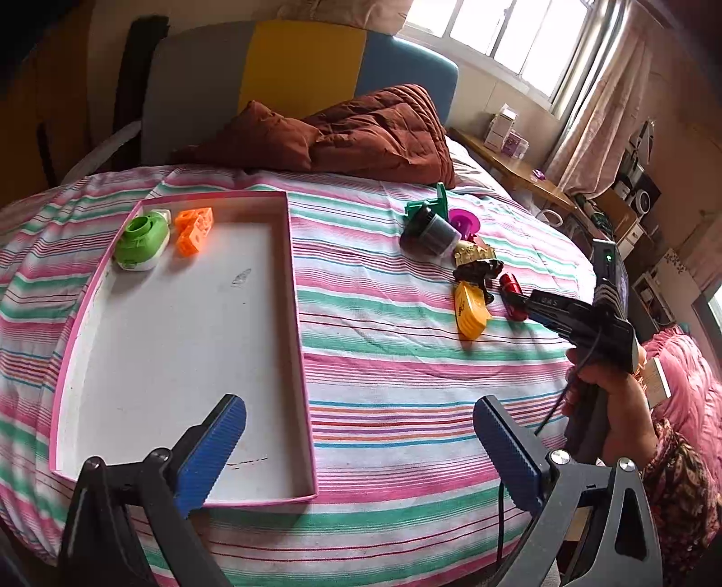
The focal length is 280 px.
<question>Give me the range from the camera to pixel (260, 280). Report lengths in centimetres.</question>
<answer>23.9</answer>
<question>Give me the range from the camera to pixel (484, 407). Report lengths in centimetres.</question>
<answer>9.8</answer>
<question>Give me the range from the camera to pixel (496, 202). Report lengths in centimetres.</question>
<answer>55.1</answer>
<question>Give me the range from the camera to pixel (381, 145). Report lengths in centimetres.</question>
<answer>40.4</answer>
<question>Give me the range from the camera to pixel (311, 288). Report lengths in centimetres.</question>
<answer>25.2</answer>
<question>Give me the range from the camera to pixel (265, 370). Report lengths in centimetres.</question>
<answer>19.0</answer>
